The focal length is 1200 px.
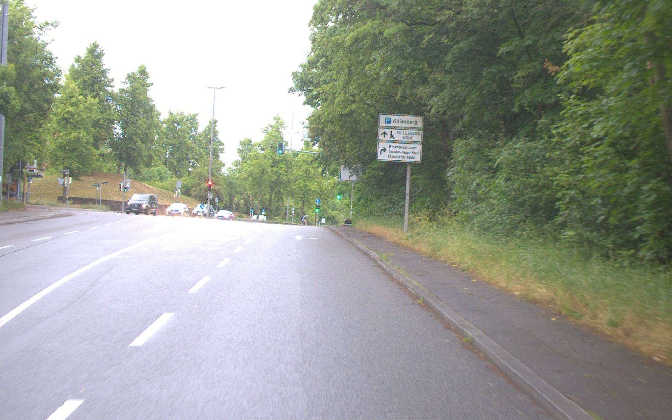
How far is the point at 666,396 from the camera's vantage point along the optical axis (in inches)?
330

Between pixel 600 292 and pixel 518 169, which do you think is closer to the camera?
pixel 600 292

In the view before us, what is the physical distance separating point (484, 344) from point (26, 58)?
56393 mm

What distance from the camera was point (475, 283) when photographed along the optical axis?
18.4 meters

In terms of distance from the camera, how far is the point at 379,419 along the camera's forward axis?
802 centimetres

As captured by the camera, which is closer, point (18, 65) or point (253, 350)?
point (253, 350)

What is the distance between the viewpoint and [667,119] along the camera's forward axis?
55.5 feet

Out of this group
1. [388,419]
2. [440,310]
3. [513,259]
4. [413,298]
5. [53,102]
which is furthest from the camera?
[53,102]

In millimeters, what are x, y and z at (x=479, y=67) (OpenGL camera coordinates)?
(3884, 3676, -32011)

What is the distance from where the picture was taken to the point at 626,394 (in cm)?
848

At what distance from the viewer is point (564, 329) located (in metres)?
12.4

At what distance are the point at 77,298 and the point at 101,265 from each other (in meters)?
6.43

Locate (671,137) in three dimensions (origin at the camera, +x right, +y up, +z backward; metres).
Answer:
(5.16, 1.03, -18.31)

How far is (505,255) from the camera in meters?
20.2

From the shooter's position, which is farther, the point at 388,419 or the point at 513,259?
the point at 513,259

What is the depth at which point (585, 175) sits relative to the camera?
807 inches

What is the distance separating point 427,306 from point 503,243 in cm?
511

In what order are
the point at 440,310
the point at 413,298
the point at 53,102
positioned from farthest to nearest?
the point at 53,102
the point at 413,298
the point at 440,310

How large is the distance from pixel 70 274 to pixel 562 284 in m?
8.38

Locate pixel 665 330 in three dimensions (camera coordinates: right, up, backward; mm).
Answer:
(3034, -1134, -10983)

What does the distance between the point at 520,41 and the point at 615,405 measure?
2102 cm

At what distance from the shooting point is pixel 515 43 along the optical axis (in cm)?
2554

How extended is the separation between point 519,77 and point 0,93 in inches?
1332
